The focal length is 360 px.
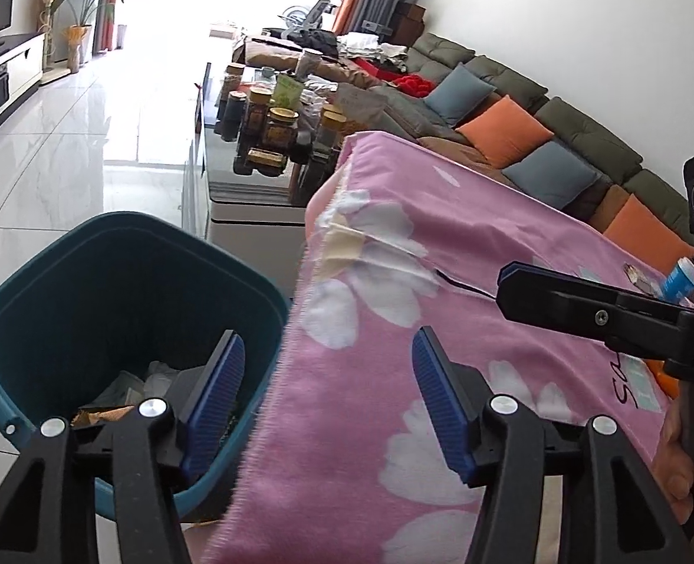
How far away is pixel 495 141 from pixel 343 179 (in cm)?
164.9

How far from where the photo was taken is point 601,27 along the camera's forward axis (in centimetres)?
127.4

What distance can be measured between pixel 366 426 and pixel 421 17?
347.8 cm

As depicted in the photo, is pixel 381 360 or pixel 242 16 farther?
pixel 242 16

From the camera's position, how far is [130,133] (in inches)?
57.47

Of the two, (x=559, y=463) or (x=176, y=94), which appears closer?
(x=559, y=463)

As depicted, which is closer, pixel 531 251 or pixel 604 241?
pixel 531 251

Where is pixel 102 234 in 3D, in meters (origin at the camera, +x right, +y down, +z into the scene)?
(-0.176, -0.030, 0.218)

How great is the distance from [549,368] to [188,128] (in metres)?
1.957

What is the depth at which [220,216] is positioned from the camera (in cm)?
70.7

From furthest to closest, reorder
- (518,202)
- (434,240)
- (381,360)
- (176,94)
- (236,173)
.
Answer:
(176,94) → (236,173) → (518,202) → (434,240) → (381,360)

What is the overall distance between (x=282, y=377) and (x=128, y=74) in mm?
2840

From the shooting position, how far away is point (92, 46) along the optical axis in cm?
196.2

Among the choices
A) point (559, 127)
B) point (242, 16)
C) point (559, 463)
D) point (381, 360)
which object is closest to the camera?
point (559, 463)

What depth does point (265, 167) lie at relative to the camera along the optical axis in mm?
858

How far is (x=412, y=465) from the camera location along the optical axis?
12.6 centimetres

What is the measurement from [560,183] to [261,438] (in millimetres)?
1625

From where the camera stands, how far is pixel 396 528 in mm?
104

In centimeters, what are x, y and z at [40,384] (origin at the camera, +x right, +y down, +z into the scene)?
(-22.7, 8.6, 19.2)

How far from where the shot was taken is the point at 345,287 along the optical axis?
186 mm

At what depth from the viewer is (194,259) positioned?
24.1 cm

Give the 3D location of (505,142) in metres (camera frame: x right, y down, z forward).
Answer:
(0.798, -0.671, 1.590)

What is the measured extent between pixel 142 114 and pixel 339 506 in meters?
2.134
